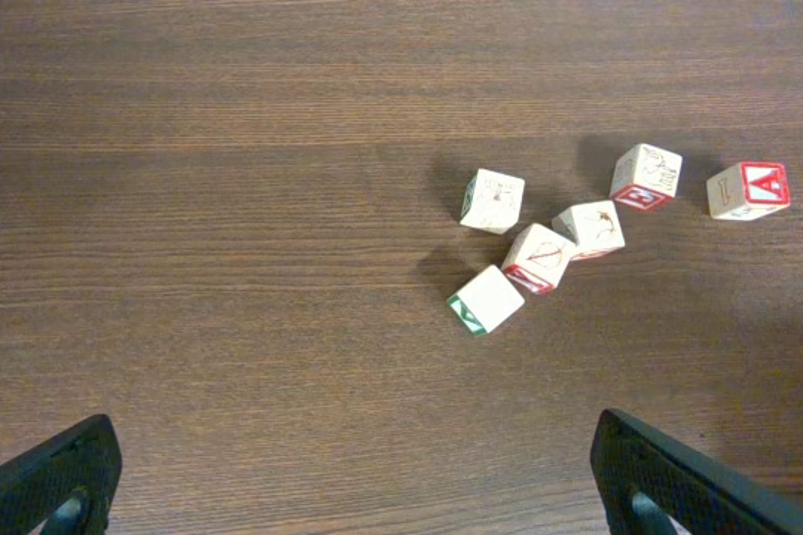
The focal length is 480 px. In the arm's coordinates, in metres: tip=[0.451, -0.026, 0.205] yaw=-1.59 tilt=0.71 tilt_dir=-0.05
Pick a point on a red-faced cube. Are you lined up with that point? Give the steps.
Red-faced cube: at (644, 186)
Where the gripper would land if lowered vertically: (347, 410)
Error right in the picture ≈ 0.190 m
Error up in the picture ≈ 0.141 m
Picture right, in the arm's axes = (cos(yaw), sin(yaw)) = (cos(-1.59), sin(-1.59)) = (-0.019, -1.000)
Picture up, in the arm's axes = (-sin(yaw), cos(yaw)) = (1.000, -0.019)
Move = error right × picture right + error up × picture up = 0.190 × (-0.019, -1.000) + 0.141 × (1.000, -0.019) = (0.137, -0.193) m
New position = tip + move = (0.451, -0.026) + (0.137, -0.193) = (0.588, -0.219) m
Distance to move = √(0.137² + (-0.193)²) = 0.237 m
Lined up (within 0.02 m)? 0.237 ≥ 0.02, so no
